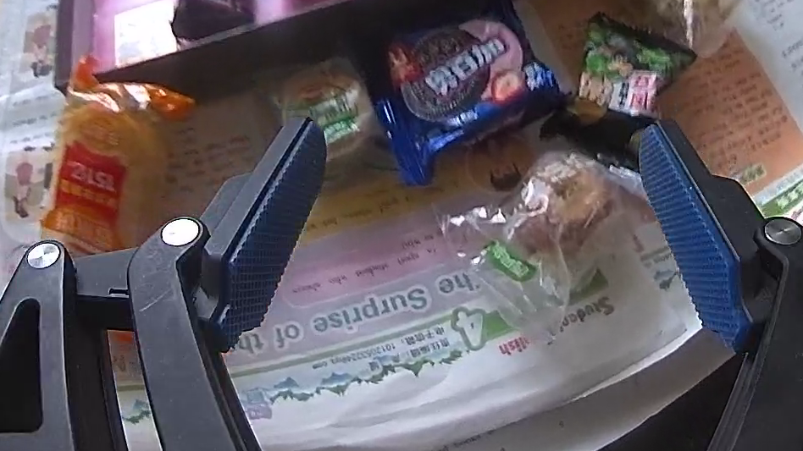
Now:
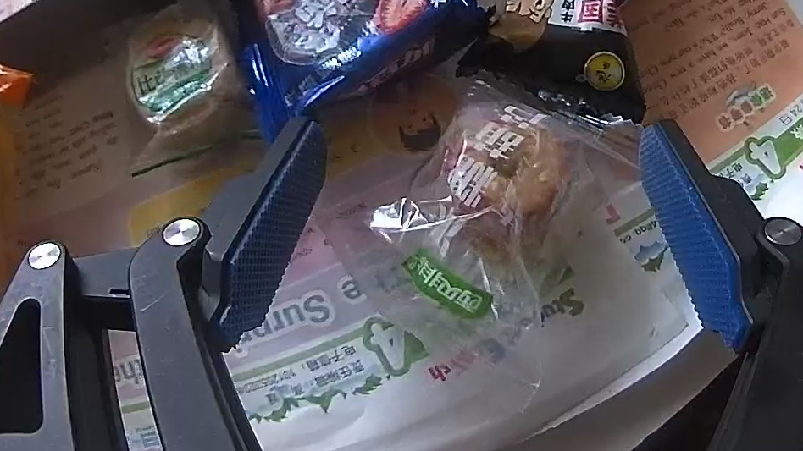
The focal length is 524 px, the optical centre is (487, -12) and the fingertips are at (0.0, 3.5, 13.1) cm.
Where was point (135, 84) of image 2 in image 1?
[288, 118]
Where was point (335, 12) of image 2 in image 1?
[456, 84]
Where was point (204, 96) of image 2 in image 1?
[352, 134]
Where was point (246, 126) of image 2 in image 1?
[375, 159]
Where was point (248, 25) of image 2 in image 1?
[379, 83]
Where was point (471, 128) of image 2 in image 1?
[542, 166]
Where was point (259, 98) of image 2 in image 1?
[393, 140]
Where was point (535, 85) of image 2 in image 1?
[595, 149]
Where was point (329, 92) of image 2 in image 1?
[452, 142]
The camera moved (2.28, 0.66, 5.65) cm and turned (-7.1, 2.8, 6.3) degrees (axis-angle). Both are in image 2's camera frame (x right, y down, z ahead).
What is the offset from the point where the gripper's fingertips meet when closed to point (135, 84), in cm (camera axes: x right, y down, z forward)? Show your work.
Match in image 1: (288, 118)
Lens distortion: too large to triangulate
Estimated depth ≈ 11.9 cm
Right of the camera ≈ -9.7 cm
Down from the camera ≈ 2.7 cm
From the fingertips = (right, down, depth) - fingertips = (-9.7, 2.7, 11.9) - (0.0, 3.5, 13.1) = (-9.7, -0.8, -1.2) cm
Between the fingers? no
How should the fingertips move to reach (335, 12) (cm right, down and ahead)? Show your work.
Match in image 1: (456, 84)
Lens distortion: small
Without the rotation = (456, 84) rotated by (7.1, -2.8, -6.3) degrees = (438, 23)
Disparity in x = 438 - 335 = 103 px
Pixels from centre = 438 - 487 = -49 px
Depth = (focal length · move right - pixels from centre · move ahead) / disparity = (524 · 2.28 - (-49) · 5.65) / 103 = (1194.72 - (-276.85)) / 103 = 1471.57 / 103 = 14.3 cm
Right of the camera ≈ -4.3 cm
Down from the camera ≈ 0.7 cm
From the fingertips = (right, down, depth) - fingertips = (-4.3, 0.7, 14.3) - (0.0, 3.5, 13.1) = (-4.3, -2.8, 1.2) cm
Between the fingers? no
